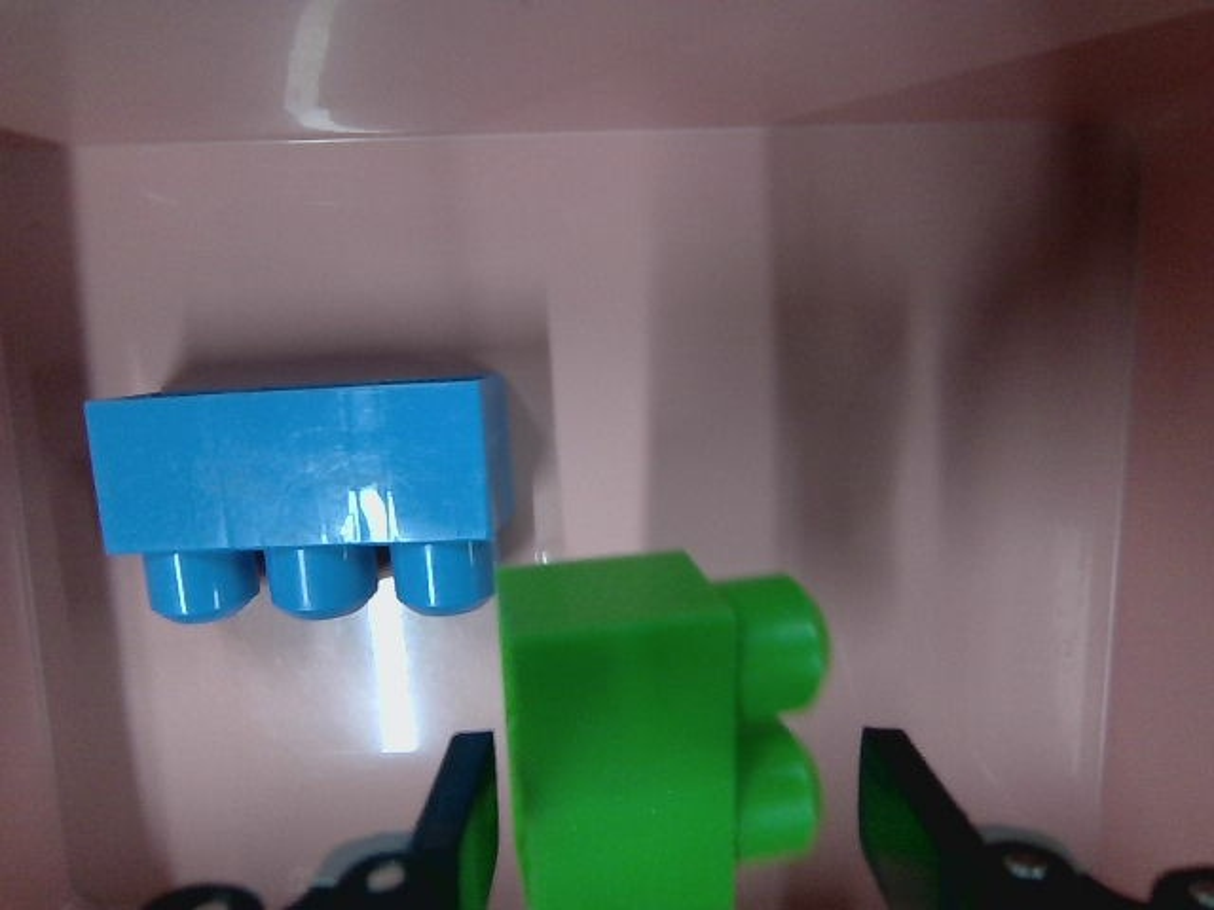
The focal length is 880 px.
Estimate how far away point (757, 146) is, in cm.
22.6
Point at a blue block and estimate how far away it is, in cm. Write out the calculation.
Pixel: (313, 478)
Edge pixels: (101, 516), (510, 491)
Size in the image = √((510 − 101)² + (516 − 491)²) = 410 px
Real size ≈ 9.7 cm
Depth = focal length × real size / size in the image = 880 × 9.7 / 410 = 20.8 cm
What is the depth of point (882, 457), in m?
0.237
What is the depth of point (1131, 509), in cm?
23.5
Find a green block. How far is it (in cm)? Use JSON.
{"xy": [651, 673], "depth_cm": 13.3}
